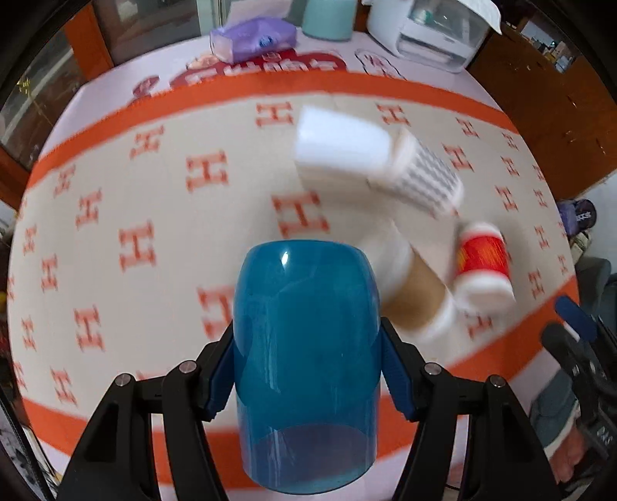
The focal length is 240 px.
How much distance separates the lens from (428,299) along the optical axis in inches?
6.18

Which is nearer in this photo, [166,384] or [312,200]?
[166,384]

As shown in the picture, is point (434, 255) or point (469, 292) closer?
point (469, 292)

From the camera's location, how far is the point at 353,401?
74mm

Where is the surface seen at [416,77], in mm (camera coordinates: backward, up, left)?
(-336, 375, -222)

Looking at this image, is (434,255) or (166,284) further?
(434,255)

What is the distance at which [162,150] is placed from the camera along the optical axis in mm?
226

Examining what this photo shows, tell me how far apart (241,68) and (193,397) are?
1.408 feet

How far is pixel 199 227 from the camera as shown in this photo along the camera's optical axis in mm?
208

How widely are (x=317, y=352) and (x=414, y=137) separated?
0.21 m

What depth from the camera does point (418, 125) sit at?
0.935 feet

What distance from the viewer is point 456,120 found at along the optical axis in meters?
0.31

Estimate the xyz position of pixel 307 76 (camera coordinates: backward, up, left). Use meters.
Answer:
(-0.287, 0.288, -0.001)

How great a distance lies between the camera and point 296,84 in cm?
27.8

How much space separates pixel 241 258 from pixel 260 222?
39 millimetres

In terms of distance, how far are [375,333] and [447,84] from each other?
1.918ft

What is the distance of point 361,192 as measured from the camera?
23.8 cm

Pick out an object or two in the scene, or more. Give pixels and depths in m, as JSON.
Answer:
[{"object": "translucent blue cup", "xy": [307, 358], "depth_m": 0.073}]
